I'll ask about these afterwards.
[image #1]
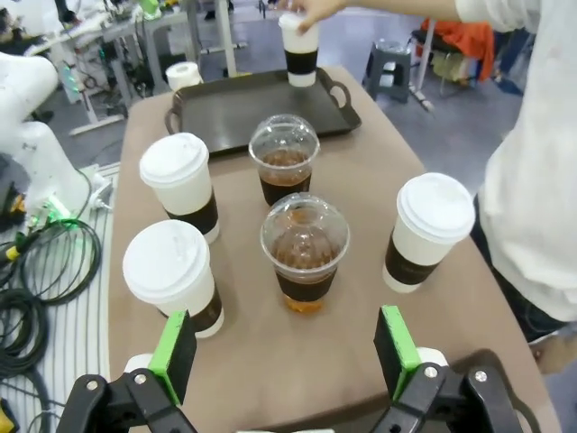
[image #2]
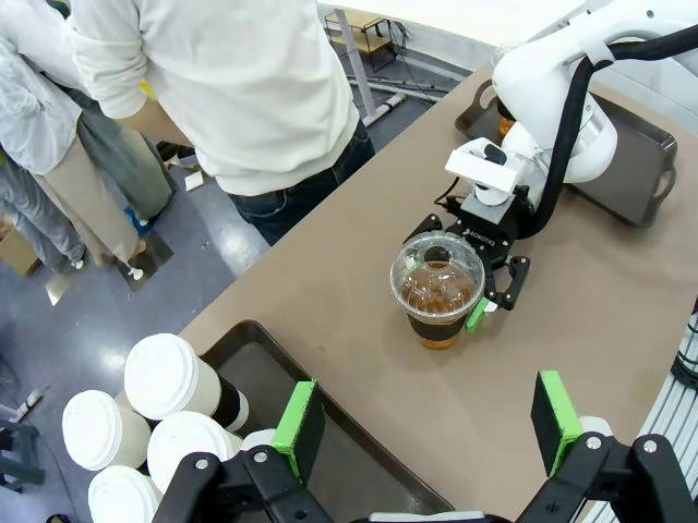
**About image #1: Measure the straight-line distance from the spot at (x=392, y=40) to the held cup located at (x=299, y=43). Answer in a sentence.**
It comes to 3233 millimetres.

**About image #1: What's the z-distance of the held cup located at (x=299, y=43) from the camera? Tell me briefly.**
Roughly 628 millimetres.

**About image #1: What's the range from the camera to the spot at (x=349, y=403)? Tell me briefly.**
Maybe 353 millimetres.

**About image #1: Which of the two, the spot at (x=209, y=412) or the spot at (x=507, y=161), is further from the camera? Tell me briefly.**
The spot at (x=507, y=161), I'd say.

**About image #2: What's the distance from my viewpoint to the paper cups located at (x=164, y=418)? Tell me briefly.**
Approximately 340 millimetres.

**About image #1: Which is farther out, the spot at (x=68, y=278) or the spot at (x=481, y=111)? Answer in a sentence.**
The spot at (x=481, y=111) is the more distant one.

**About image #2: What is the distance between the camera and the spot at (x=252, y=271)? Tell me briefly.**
Roughly 610 millimetres from the viewpoint.

